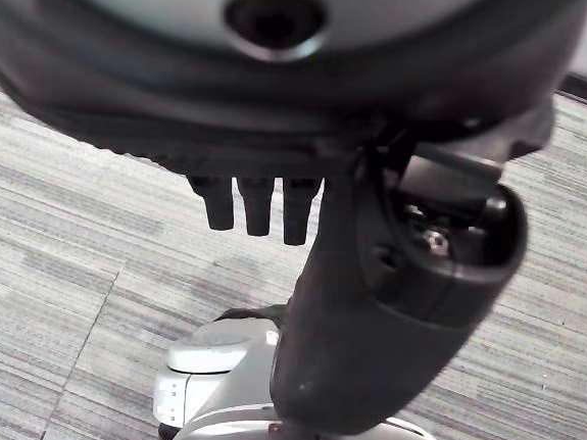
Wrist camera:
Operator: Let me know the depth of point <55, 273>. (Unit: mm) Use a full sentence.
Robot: Point <55, 273> sits 589 mm from the camera.
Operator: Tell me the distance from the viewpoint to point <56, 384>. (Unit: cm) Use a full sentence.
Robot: Point <56, 384> sits 54.9 cm from the camera.
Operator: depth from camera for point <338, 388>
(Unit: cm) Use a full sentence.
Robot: The depth of point <338, 388> is 9.2 cm.
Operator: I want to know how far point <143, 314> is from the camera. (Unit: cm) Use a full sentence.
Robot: Relative to the camera, point <143, 314> sits at a depth of 59.6 cm.
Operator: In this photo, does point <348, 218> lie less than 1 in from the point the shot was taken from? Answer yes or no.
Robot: no
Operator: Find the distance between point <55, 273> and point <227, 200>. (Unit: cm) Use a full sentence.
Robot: The straight-line distance between point <55, 273> and point <227, 200> is 63.9 cm.
